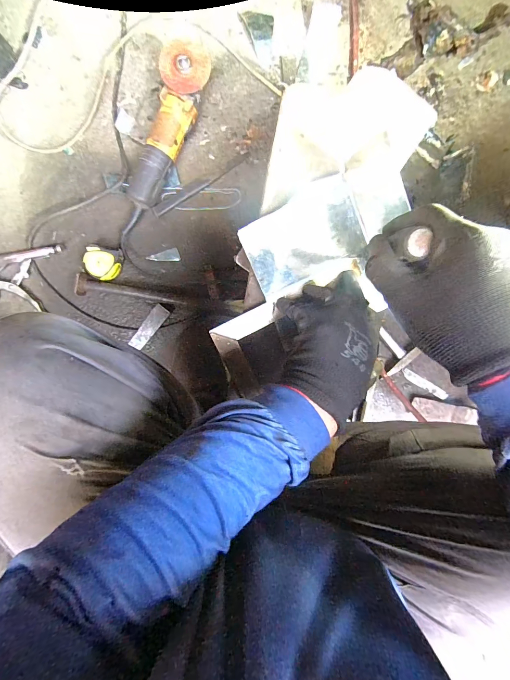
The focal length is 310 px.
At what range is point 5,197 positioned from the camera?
2.046ft

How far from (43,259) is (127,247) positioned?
0.587ft

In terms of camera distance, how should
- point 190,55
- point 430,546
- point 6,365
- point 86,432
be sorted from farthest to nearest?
point 190,55, point 430,546, point 86,432, point 6,365

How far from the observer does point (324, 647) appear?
0.189m

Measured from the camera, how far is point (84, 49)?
60.5 centimetres

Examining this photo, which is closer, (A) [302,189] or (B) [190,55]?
(A) [302,189]

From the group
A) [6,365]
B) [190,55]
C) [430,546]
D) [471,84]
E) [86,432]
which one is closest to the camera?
[6,365]

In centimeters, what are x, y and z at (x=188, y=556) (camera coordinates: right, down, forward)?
(-4.4, 14.4, 20.4)

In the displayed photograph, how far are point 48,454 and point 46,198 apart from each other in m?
0.607

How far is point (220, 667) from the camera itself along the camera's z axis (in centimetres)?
16.6

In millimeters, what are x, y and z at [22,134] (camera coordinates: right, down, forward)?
(-465, -410, 613)

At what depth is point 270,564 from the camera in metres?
0.221

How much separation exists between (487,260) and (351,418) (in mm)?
578

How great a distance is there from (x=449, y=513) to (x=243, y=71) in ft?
2.709

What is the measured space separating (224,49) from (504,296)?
28.55 inches

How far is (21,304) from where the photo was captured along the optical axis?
650 mm

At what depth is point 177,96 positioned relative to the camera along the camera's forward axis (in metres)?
0.554

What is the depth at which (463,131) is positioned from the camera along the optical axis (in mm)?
671

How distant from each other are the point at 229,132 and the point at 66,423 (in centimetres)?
63.9

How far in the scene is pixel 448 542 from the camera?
317mm

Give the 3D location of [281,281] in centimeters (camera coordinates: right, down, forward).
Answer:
(3.3, -7.3, 38.3)

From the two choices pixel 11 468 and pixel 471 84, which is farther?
pixel 471 84
